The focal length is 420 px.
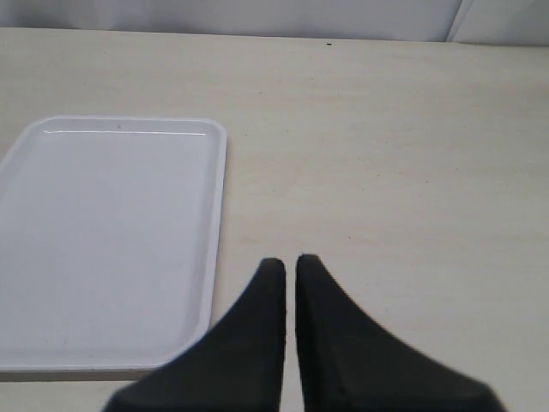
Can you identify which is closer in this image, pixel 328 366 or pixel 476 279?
pixel 328 366

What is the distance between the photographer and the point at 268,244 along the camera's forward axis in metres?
0.35

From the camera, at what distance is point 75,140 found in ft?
1.42

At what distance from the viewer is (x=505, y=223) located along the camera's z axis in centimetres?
37.6

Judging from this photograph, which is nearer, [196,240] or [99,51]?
[196,240]

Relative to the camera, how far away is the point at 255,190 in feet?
1.29

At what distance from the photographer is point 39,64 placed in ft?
1.78

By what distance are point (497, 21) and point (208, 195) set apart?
51.6 cm

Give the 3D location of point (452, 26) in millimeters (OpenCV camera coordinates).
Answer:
(264, -239, 629)

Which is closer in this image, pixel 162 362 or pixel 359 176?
pixel 162 362

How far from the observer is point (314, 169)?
418 mm

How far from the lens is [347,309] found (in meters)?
0.08

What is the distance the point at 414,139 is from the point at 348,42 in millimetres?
238

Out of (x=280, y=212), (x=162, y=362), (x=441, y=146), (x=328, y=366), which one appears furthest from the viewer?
(x=441, y=146)

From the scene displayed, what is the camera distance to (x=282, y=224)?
36.4 cm

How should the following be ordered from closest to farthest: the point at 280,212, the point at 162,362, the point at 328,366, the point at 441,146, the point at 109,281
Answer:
the point at 328,366
the point at 162,362
the point at 109,281
the point at 280,212
the point at 441,146

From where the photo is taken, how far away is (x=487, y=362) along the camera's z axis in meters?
0.28

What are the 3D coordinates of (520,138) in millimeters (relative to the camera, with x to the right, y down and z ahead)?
(272, -55, 471)

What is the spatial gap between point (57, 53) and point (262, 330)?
0.60 m

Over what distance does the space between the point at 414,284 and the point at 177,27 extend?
503 millimetres

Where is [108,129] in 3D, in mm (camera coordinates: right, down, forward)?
(-171, -61, 442)

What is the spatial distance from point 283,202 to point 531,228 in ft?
0.71

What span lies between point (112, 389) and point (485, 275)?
0.923ft
